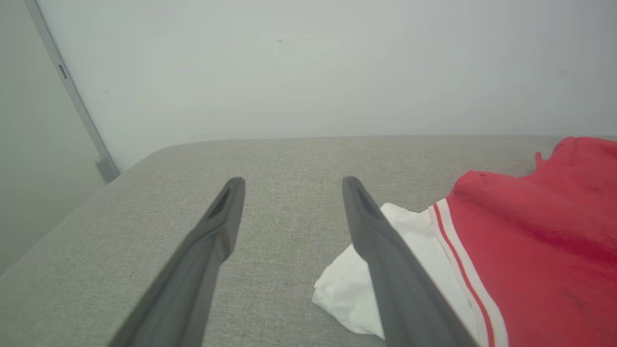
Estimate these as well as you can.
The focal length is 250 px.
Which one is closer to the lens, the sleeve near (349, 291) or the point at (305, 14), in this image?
the sleeve near (349, 291)
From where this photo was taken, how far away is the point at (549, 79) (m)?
roughly 0.564 m
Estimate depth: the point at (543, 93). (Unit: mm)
roughly 581 mm
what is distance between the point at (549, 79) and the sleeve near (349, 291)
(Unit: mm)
roughly 724 mm
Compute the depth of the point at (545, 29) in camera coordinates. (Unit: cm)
roughly 51.1 cm
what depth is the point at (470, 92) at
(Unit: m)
roughly 0.597 m
